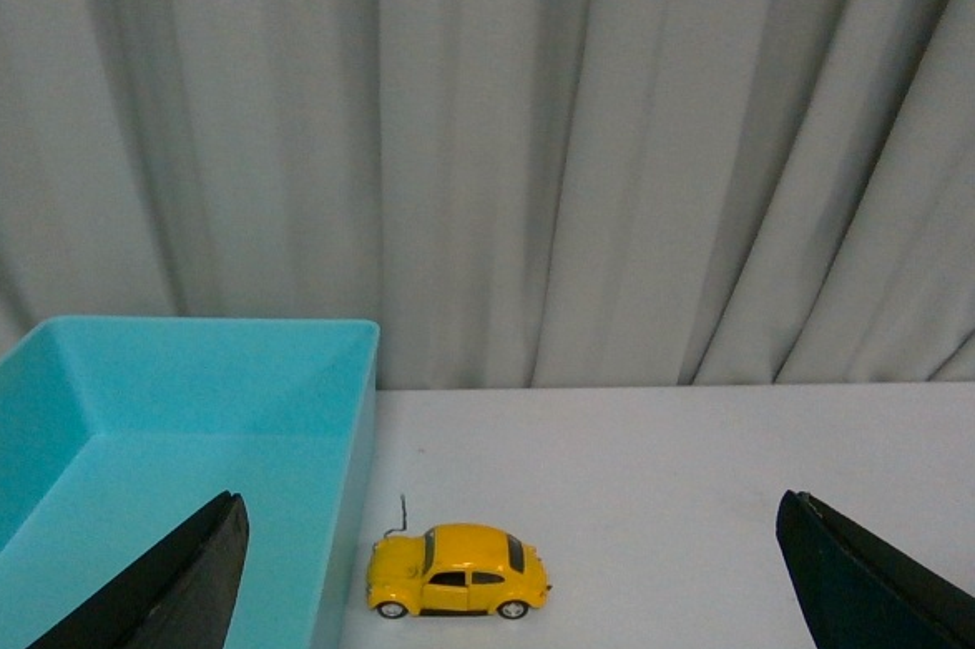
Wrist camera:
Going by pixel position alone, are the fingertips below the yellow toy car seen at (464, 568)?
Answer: no
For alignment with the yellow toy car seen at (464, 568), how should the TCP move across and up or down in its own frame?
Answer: right: 0.003 m, down: 0.213 m
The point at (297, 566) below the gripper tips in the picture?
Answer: yes
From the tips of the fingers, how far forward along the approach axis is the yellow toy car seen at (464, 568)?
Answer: 0.180 m
